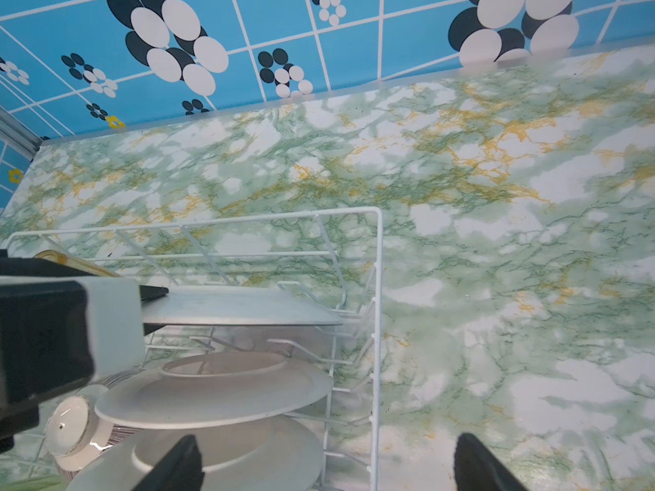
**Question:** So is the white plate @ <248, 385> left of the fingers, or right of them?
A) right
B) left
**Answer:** B) left

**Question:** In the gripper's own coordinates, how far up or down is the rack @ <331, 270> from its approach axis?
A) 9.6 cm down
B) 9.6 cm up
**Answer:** A) 9.6 cm down

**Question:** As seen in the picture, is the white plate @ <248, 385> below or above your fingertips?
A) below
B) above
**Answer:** B) above

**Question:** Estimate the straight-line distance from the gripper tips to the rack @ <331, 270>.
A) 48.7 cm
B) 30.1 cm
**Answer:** B) 30.1 cm

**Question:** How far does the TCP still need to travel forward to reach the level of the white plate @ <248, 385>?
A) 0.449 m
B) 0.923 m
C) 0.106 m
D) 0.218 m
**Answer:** C) 0.106 m

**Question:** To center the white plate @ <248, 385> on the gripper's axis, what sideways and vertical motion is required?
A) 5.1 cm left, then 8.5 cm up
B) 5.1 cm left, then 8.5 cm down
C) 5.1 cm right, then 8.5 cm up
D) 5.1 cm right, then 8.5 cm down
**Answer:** B) 5.1 cm left, then 8.5 cm down

